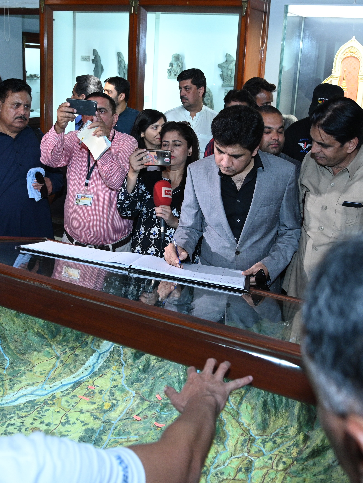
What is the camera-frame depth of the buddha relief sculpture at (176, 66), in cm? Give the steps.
Edge pixels: (179, 53), (171, 79)
Physical span across the line of sight ≈ 32.4 cm
Span in pixels = √((179 − 171)² + (79 − 53)²) = 27 px
Focal length ≈ 510 px
Depth = focal length × physical span / span in pixels = 510 × 32.4 / 27 = 612.0 cm
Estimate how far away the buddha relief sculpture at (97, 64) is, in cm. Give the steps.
Edge pixels: (94, 48), (98, 77)
Physical span across the line of sight ≈ 37.2 cm
Span in pixels = √((98 − 94)² + (77 − 48)²) = 29 px
Depth = focal length × physical span / span in pixels = 510 × 37.2 / 29 = 654.2 cm
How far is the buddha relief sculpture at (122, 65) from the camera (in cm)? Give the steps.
Edge pixels: (121, 52), (123, 78)
Physical span across the line of sight ≈ 32.3 cm
Span in pixels = √((123 − 121)² + (78 − 52)²) = 26 px
Depth = focal length × physical span / span in pixels = 510 × 32.3 / 26 = 633.6 cm
